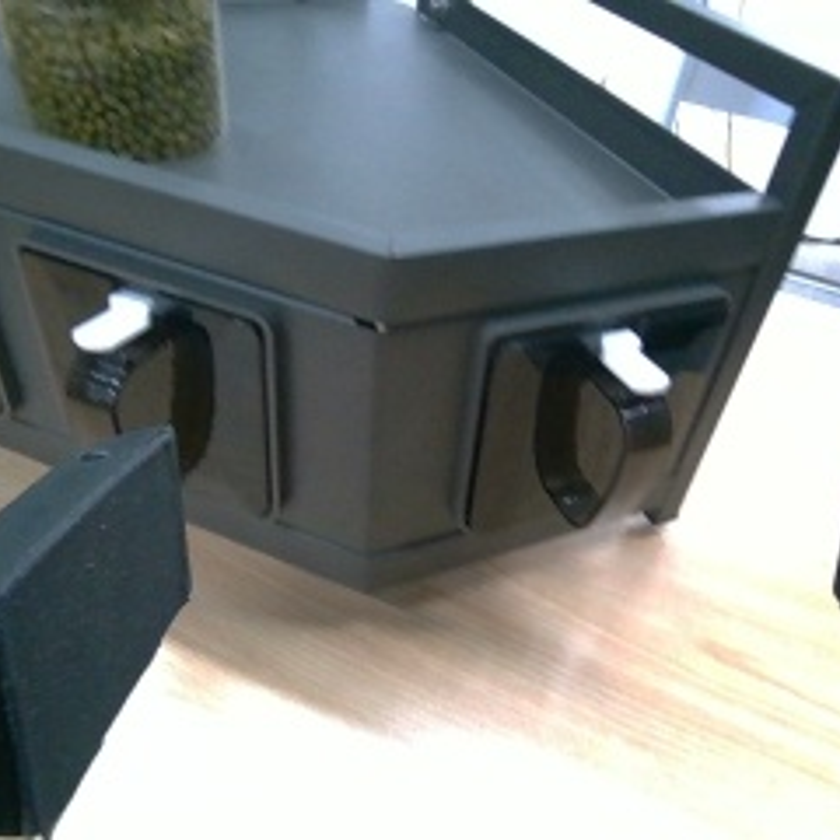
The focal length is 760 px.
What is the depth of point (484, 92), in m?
0.323
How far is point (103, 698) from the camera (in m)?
0.077
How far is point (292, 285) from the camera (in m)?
0.191
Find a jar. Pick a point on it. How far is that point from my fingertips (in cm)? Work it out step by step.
Where the fingertips would meet: at (502, 463), depth: about 11.2 cm
Jar: at (117, 61), depth: about 21.9 cm
Forward = object depth - fingertip depth = 21.9 - 11.2 = 10.7 cm
Right of the fingertips: about -10.3 cm
Down from the fingertips: about -11.0 cm
Total distance = sqrt(forward^2 + right^2 + down^2) = sqrt(10.7^2 + (-10.3)^2 + (-11.0)^2) = 18.5 cm
